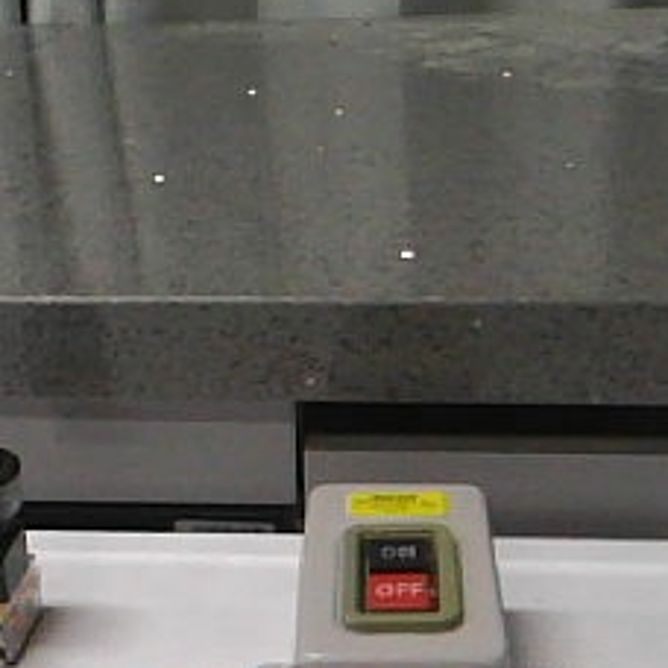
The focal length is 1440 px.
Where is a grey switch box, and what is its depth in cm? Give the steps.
Position in the image: (399, 646)
Edge pixels: (297, 644), (505, 644)
Span in pixels = 505 − 297 = 208 px
Physical span ≈ 5.5 cm
Depth = focal length × physical span / span in pixels = 1440 × 5.5 / 208 = 38.1 cm
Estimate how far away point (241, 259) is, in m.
0.54
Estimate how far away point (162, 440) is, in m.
0.54
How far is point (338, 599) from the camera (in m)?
0.40
